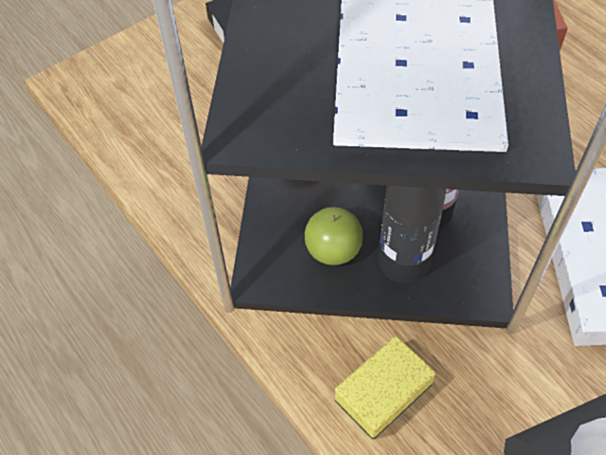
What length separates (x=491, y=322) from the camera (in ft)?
2.777

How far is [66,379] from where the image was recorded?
151.9 centimetres

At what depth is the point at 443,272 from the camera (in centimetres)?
87.9

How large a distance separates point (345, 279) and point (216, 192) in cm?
21.0

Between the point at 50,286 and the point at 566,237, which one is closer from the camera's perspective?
the point at 566,237

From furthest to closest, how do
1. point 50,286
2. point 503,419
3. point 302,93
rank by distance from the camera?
point 50,286 → point 503,419 → point 302,93

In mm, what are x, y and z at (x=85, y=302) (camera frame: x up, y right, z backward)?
(-159, -460, -1615)

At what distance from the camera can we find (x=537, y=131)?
667mm

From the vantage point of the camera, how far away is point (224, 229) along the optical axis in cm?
93.7

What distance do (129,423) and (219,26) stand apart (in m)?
0.790

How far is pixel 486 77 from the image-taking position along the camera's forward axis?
0.690 meters

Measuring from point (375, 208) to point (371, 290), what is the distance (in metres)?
0.115

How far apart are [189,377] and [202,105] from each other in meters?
0.663

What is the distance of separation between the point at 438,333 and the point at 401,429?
121mm

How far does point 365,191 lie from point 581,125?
0.316 m

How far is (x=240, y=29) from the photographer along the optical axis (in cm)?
74.6

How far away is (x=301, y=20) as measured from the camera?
75.2 centimetres

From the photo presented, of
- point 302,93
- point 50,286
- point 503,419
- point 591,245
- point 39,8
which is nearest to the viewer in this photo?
point 302,93

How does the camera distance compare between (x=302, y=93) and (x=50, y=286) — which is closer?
(x=302, y=93)

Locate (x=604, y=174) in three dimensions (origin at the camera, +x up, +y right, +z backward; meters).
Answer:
(0.064, 0.366, -0.925)

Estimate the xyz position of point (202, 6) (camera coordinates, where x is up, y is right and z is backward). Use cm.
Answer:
(33.8, -15.4, -116.5)

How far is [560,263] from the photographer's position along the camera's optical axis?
876 mm
